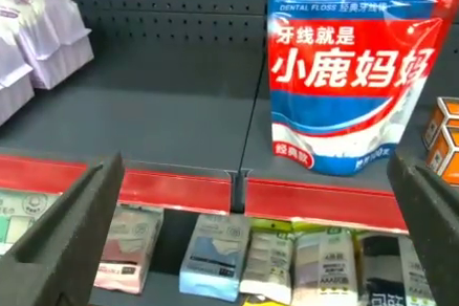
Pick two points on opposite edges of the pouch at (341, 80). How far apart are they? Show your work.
Actual span ≈ 13.3 cm
Edge pixels: (268, 80), (425, 80)
Span in pixels = 425 − 268 = 157 px
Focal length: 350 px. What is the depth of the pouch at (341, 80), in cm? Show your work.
Depth = focal length × actual span / span in pixels = 350 × 13.3 / 157 = 29.6 cm
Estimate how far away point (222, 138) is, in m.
0.379
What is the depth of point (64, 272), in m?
0.082
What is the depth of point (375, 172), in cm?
32.8
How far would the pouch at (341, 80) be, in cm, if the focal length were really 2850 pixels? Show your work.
Depth = focal length × actual span / span in pixels = 2850 × 13.3 / 157 = 241.4 cm
